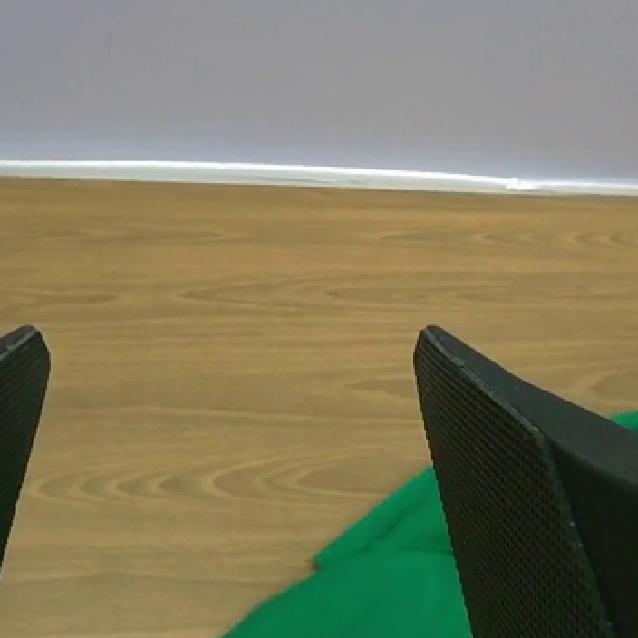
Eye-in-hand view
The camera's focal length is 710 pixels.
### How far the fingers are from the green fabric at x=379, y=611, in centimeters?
33.0cm

